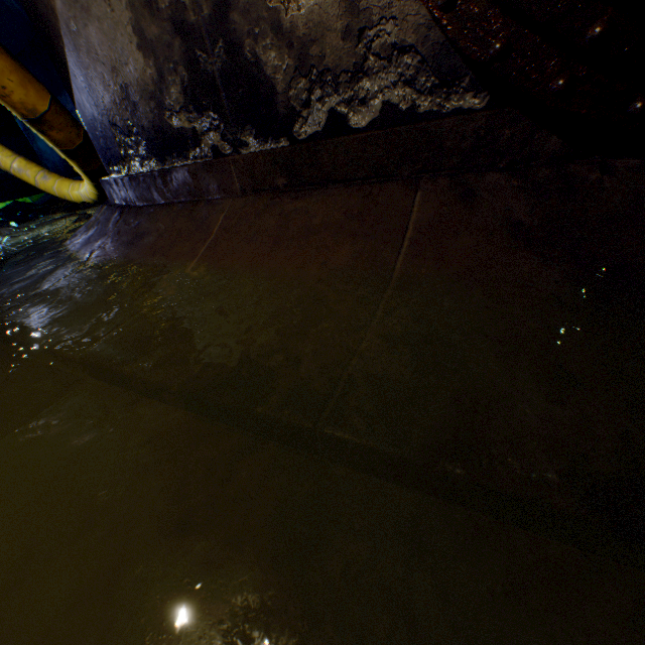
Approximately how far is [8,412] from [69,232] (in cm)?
391

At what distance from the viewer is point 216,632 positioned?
2.13 ft

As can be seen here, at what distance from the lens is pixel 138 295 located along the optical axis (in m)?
1.86

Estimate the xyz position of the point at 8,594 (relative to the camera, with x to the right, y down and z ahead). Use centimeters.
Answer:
(-76, 66, 78)

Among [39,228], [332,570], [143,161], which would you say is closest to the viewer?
[332,570]

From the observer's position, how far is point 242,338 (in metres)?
1.30

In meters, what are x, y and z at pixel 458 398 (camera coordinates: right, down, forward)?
(0.36, 0.20, 0.86)

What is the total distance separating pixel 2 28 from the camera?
6.74 meters

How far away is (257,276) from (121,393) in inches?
31.6

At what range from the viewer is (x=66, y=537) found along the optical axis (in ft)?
2.87

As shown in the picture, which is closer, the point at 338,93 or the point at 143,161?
the point at 338,93

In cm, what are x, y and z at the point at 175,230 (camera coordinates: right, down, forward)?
(-103, -65, 227)

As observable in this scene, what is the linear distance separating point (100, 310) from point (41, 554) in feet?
4.25

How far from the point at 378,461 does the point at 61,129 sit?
4.67m

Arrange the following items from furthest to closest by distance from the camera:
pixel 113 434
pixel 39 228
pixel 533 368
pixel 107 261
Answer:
pixel 39 228
pixel 107 261
pixel 113 434
pixel 533 368

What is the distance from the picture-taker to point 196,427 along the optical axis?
1129 millimetres

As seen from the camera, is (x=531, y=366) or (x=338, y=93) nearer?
(x=531, y=366)

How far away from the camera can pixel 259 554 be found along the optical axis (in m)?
0.75

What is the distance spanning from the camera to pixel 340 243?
1.59 metres

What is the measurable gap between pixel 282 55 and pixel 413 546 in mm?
2220

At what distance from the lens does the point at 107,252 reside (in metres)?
2.48

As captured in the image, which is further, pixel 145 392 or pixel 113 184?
pixel 113 184

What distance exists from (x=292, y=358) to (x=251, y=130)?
1669mm
